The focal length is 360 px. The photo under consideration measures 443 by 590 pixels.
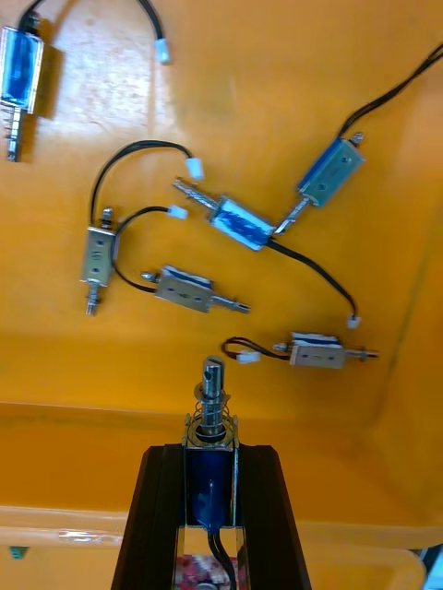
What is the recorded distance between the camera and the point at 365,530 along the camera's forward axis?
0.180m

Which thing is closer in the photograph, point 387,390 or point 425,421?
point 425,421

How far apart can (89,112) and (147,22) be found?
0.150 ft

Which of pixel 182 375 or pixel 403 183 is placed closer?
pixel 403 183

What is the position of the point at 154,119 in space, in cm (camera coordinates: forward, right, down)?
(17.0, -2.7, -7.8)

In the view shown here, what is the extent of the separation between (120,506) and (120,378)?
0.070 metres

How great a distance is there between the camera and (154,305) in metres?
0.206

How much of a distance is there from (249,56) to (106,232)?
0.339 feet

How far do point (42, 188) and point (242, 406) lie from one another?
171mm

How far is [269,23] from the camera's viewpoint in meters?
0.156

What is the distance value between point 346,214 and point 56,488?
204 millimetres

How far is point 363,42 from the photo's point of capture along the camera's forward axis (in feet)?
0.522

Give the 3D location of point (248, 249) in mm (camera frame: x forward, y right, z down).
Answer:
(193, 19, -20)

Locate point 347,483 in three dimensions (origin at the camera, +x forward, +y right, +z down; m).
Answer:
(0.199, 0.075, 0.110)

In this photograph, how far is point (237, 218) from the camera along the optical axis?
0.568 feet

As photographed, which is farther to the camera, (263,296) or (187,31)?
(263,296)

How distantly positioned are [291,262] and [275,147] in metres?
0.059

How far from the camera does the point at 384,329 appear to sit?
0.691ft

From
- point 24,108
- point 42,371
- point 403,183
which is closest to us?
point 24,108

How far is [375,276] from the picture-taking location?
19.8cm

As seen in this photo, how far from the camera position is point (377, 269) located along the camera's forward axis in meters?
0.197

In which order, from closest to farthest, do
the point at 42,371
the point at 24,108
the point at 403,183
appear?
the point at 24,108
the point at 403,183
the point at 42,371

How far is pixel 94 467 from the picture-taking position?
0.640 ft
